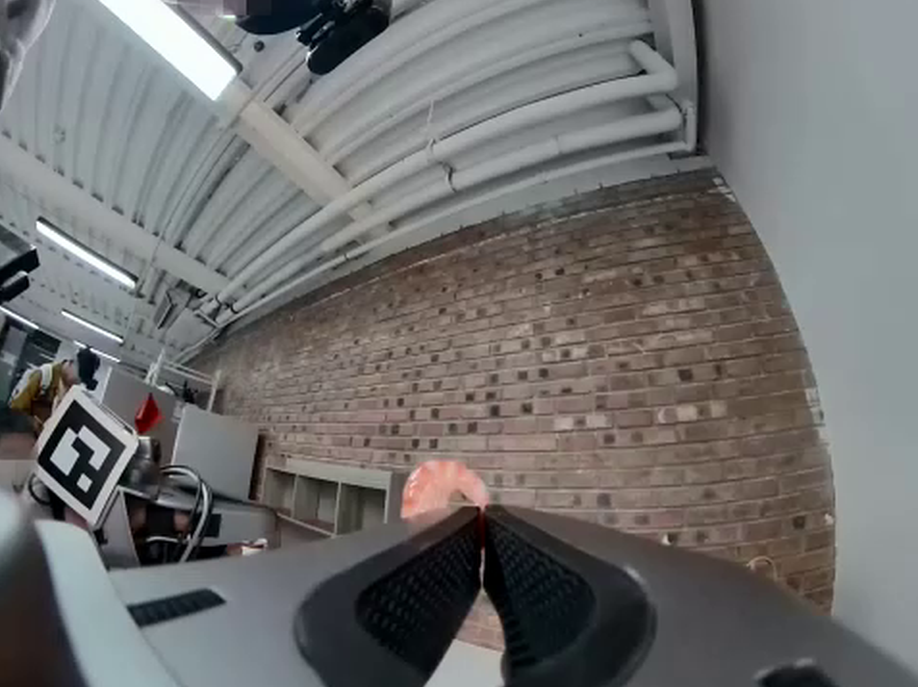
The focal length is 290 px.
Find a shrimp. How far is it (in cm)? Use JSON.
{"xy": [432, 483], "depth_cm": 11.9}
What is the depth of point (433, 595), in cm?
7.4
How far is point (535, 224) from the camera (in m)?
1.278
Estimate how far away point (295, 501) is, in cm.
109.6
